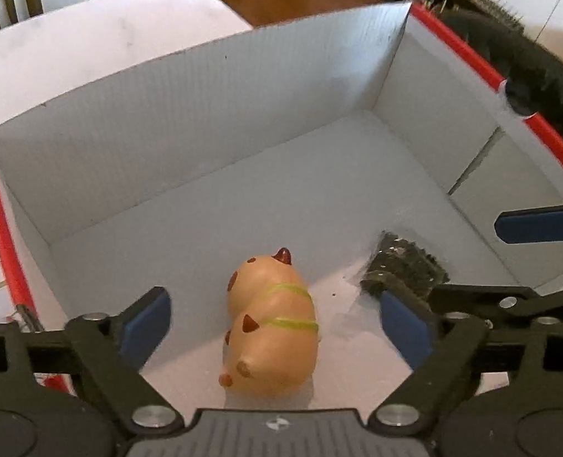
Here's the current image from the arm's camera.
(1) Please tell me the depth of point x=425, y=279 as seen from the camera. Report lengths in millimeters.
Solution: 248
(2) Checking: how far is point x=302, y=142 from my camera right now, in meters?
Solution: 0.31
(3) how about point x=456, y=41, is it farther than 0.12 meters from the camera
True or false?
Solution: True
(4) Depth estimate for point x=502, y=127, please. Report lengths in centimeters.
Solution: 24
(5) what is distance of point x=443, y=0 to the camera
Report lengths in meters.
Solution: 1.67
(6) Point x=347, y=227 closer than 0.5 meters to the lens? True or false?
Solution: True
